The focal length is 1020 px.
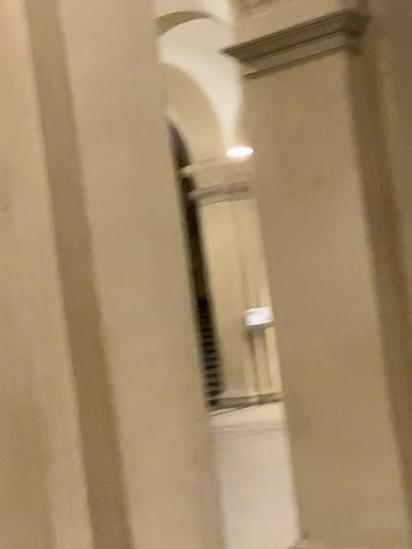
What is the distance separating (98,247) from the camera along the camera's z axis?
3.48m

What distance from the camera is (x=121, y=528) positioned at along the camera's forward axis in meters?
3.40

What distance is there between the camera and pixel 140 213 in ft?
11.7

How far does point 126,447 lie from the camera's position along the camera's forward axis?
3.43m

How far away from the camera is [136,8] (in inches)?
147
